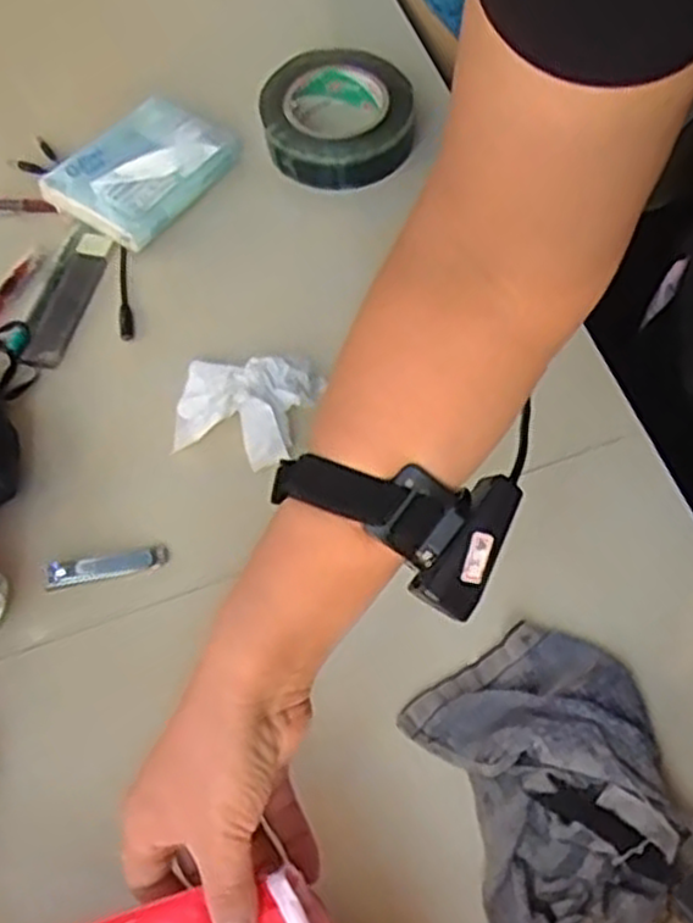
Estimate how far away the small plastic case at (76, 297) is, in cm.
65.5
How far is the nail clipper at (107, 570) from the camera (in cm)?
55.6
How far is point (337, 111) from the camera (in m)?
0.70
